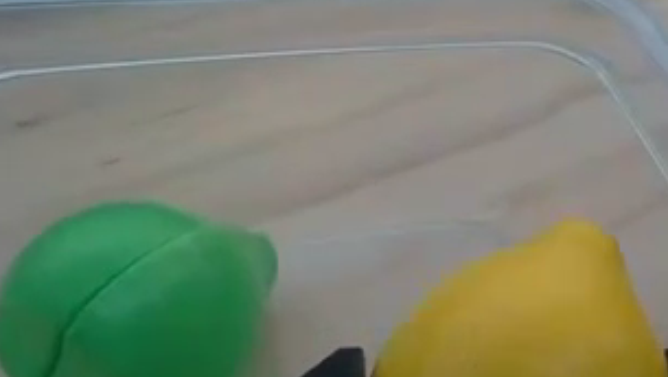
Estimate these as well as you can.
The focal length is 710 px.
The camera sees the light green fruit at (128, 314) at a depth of 13.1cm.
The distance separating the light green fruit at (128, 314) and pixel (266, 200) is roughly 8.5cm.
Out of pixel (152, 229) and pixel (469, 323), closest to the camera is pixel (469, 323).
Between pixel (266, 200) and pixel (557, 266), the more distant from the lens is pixel (266, 200).
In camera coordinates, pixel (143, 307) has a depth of 13.2cm.
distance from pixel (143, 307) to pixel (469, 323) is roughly 6.9cm
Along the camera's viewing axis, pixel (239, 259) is 14.9cm out.
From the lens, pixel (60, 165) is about 22.1cm away.
